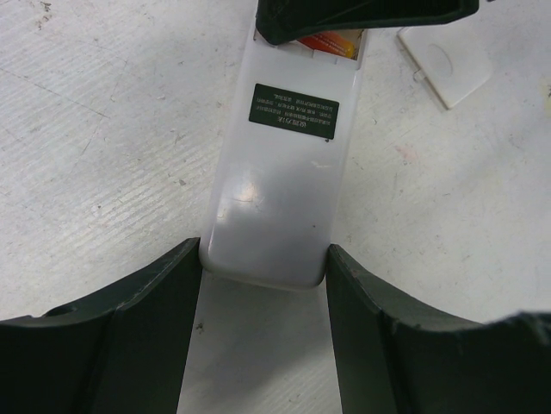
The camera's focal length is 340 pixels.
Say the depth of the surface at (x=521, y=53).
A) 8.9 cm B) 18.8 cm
B)
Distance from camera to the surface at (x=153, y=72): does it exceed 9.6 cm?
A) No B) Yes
B)
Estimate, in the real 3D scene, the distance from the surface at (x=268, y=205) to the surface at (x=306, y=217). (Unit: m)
0.016 m
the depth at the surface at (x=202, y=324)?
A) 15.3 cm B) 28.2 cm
A)
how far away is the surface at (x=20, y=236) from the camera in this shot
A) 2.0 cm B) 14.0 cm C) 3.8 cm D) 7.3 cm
B)
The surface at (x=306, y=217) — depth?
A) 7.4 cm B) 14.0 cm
B)
